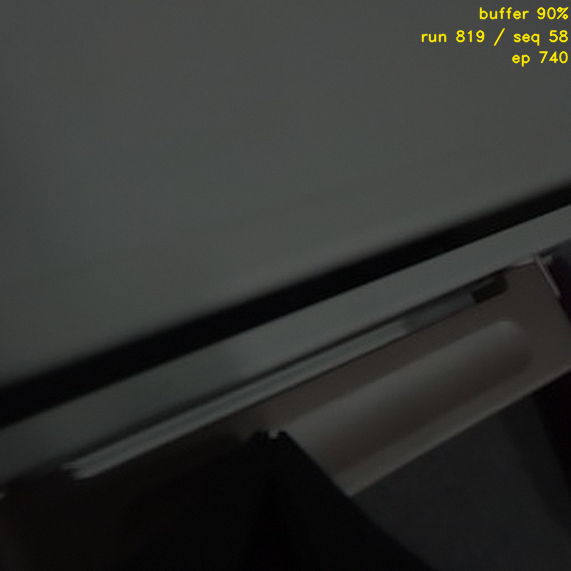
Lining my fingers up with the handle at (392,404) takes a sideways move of 0.023m to the right.
